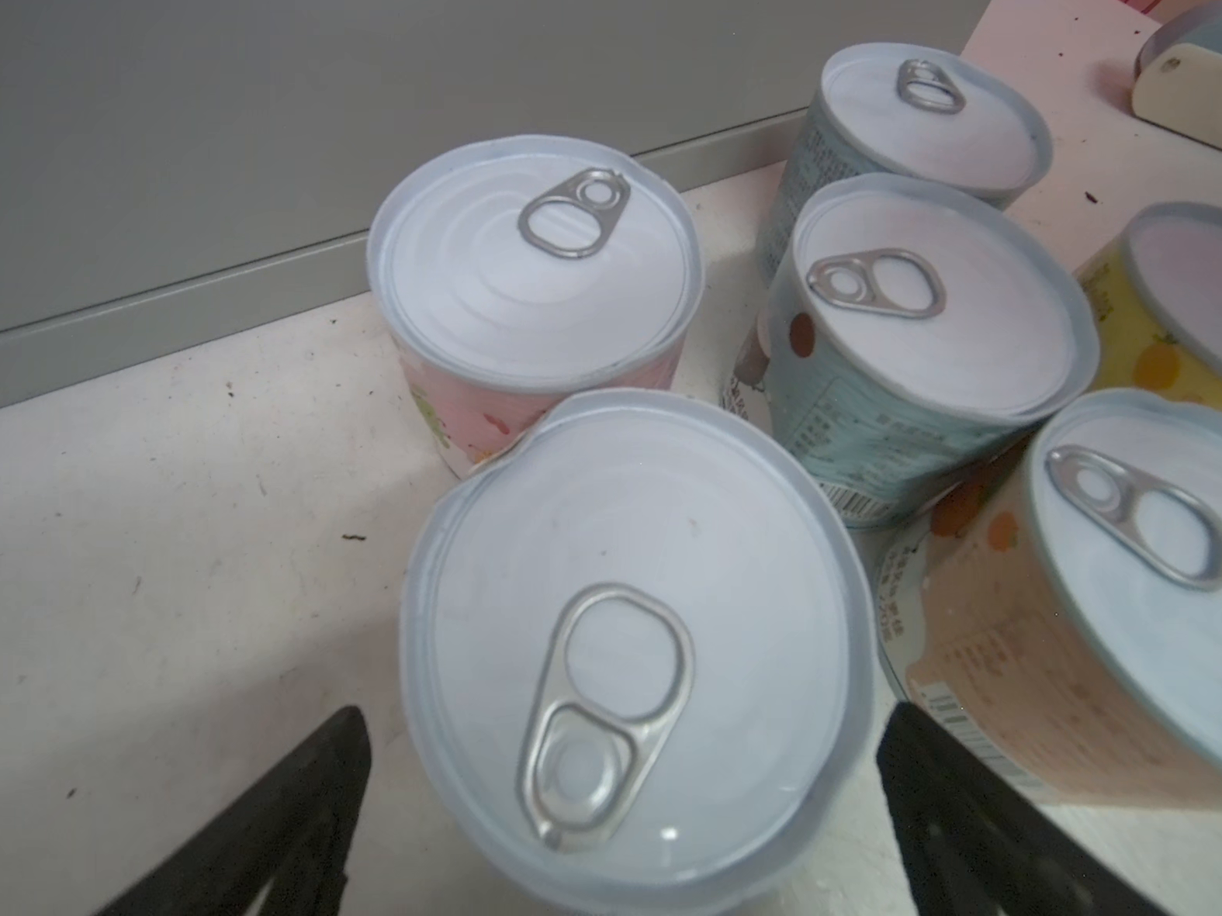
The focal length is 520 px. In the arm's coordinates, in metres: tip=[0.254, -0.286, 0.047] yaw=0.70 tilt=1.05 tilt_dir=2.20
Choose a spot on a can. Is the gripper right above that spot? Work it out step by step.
Can: at (532, 254)
Where the gripper would land: (618, 743)
Offset right in the picture ~ -0.023 m
Offset up in the picture ~ 0.089 m
Picture right, in the arm's axes = (cos(yaw), sin(yaw)) = (cos(0.70), sin(0.70)) = (0.765, 0.644)
Picture up, in the arm's axes = (-sin(yaw), cos(yaw)) = (-0.644, 0.765)
Move = offset right * picture right + offset up * picture up = -0.023 * (0.765, 0.644) + 0.089 * (-0.644, 0.765) = (-0.075, 0.053) m
Target = tip + move = (0.254, -0.286) + (-0.075, 0.053) = (0.179, -0.233) m
Length of the move = sqrt((-0.075)**2 + 0.053**2) = 0.092 m
Lined up (within 0.02 m)? 0.092 >= 0.02, so no
